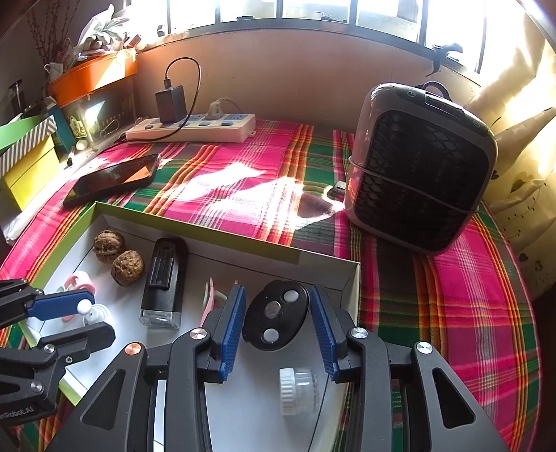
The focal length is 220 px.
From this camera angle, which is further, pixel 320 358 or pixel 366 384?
pixel 320 358

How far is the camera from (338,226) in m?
0.199

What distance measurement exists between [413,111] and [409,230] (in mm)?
95

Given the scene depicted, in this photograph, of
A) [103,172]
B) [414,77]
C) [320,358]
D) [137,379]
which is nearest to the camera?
[137,379]

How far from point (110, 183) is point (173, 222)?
17.5cm

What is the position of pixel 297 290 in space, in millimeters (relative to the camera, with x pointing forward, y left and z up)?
(124, -11, -37)

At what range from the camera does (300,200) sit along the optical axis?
0.732ft

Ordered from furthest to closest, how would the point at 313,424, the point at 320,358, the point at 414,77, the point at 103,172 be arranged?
the point at 414,77 > the point at 103,172 > the point at 320,358 > the point at 313,424

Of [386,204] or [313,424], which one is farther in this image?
[386,204]

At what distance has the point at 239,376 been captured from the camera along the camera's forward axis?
0.108m

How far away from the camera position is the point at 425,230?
0.152 meters

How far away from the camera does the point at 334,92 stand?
0.365 metres

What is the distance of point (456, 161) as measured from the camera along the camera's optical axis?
11.2 centimetres

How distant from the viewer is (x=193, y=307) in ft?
0.453

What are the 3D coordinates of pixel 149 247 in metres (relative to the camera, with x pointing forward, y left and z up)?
(0.170, 0.111, -0.018)

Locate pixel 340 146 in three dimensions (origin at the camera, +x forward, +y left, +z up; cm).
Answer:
(33.1, -10.0, 12.7)

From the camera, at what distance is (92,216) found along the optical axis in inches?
6.41

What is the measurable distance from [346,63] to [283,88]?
136 mm

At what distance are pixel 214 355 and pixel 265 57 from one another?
1.555ft

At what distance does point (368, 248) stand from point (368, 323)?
70 mm

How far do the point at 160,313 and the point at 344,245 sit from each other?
0.150 metres

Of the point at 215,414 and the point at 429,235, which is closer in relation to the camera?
the point at 215,414

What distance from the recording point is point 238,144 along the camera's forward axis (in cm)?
31.7
